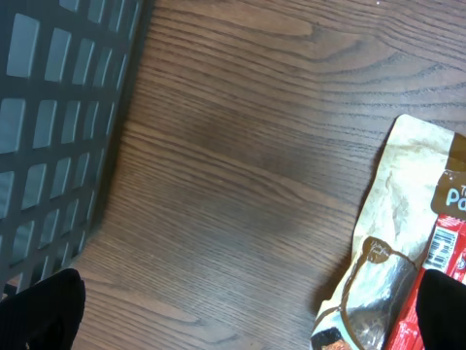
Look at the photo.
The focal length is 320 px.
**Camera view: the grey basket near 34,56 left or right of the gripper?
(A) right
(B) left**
B

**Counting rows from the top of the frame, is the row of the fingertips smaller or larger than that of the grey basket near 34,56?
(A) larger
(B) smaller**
A

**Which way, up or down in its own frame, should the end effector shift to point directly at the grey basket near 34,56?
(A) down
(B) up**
B

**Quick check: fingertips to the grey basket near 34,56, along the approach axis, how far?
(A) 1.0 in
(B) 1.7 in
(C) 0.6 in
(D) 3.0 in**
D

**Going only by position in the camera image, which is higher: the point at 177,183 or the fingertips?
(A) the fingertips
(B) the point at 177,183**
B

